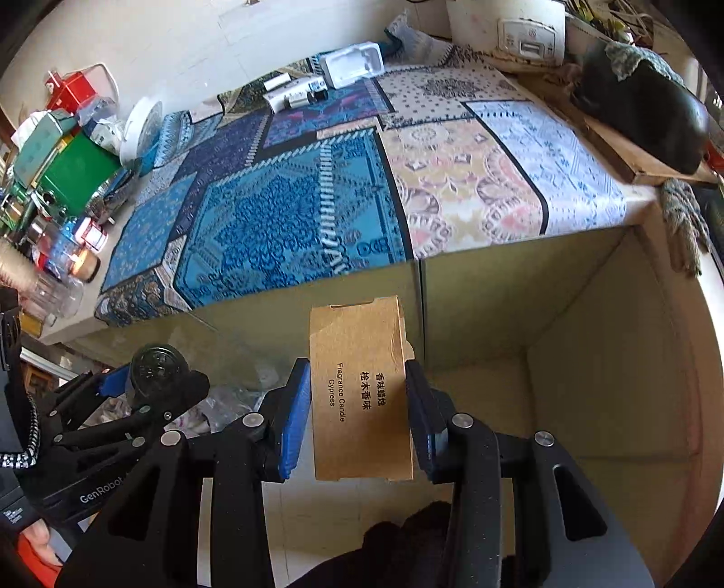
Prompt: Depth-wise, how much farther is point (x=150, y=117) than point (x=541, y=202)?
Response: Relative to the camera, point (x=150, y=117) is deeper than point (x=541, y=202) by 22.3 cm.

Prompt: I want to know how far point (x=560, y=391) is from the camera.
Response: In camera coordinates, point (x=560, y=391) has a depth of 52.9 cm.

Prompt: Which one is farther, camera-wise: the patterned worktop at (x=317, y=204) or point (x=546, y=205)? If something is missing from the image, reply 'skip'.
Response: Of the patterned worktop at (x=317, y=204) and point (x=546, y=205), the one with the larger depth is the patterned worktop at (x=317, y=204).

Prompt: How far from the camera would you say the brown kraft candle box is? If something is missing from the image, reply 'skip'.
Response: Relative to the camera, the brown kraft candle box sits at a depth of 10.4 cm.

